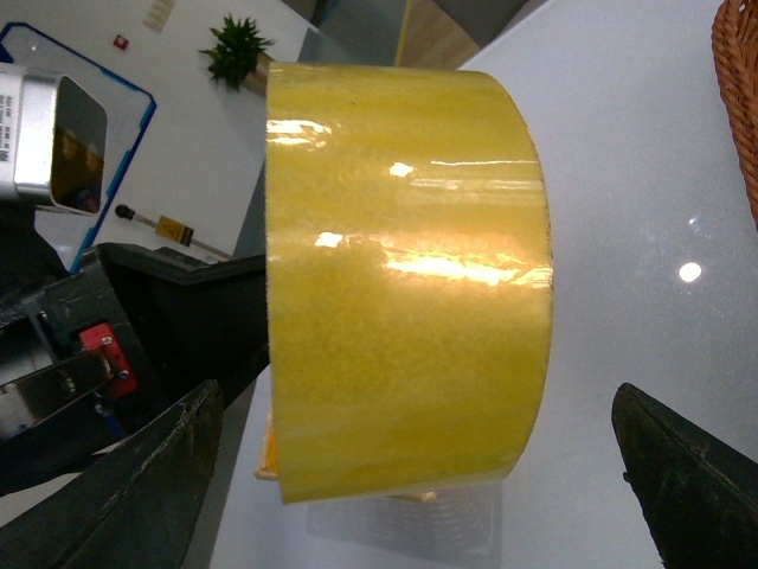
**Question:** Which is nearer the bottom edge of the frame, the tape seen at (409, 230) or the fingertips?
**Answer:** the fingertips

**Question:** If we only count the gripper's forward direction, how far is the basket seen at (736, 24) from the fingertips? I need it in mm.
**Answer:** approx. 266 mm

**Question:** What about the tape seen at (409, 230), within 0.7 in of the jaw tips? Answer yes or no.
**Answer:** no

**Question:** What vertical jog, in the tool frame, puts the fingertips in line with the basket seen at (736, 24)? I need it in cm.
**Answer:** up: 6.7 cm

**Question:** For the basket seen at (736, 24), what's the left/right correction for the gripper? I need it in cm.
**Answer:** right: 21.7 cm

